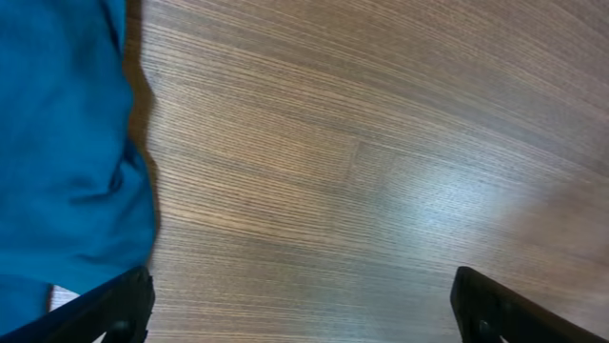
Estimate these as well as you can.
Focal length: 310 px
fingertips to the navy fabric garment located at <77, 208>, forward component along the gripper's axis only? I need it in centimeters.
8.8
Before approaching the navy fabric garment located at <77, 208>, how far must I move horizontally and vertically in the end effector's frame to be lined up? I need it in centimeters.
left: 13.9, then down: 3.0
